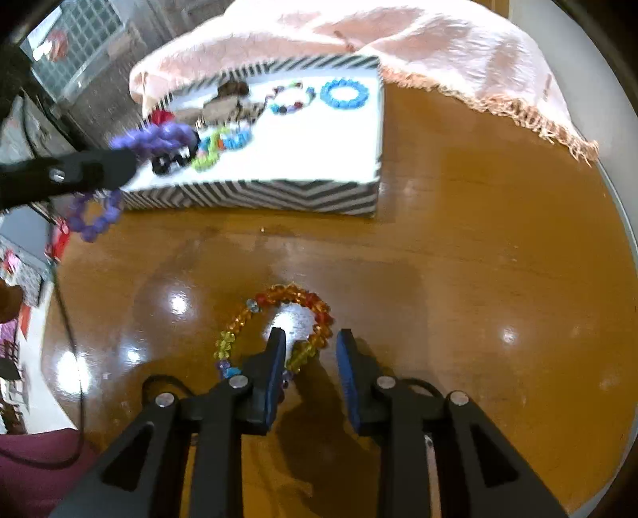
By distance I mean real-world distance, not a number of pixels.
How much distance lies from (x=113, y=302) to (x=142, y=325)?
0.193 ft

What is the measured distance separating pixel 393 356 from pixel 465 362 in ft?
0.149

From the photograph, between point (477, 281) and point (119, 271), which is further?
point (119, 271)

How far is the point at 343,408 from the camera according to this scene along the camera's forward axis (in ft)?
0.395

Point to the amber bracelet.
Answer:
(279,314)

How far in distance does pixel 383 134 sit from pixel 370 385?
207mm

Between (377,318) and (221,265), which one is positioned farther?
(221,265)

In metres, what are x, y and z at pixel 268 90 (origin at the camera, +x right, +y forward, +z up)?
(-0.053, 0.253, 0.239)

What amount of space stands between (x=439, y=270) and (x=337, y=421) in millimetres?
109

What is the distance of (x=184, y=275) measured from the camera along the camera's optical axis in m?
0.174

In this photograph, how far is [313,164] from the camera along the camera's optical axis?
0.187 m

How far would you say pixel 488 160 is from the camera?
0.527ft

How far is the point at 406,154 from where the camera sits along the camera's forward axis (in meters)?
0.177

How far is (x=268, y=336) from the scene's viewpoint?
0.476ft

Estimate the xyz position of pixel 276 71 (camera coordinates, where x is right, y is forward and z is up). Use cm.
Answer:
(-4.2, 24.2, 26.9)

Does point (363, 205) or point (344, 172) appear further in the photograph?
point (344, 172)

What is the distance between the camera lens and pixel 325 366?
13.2cm

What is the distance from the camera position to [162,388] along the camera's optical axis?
14.3 centimetres
